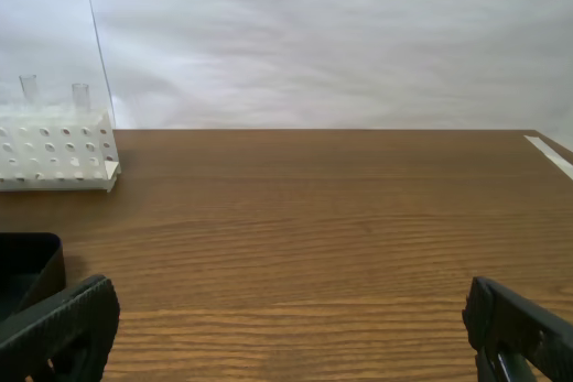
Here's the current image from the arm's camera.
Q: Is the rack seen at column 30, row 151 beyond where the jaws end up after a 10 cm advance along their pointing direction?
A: yes
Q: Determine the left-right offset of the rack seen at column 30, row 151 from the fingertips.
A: left 32.0 cm
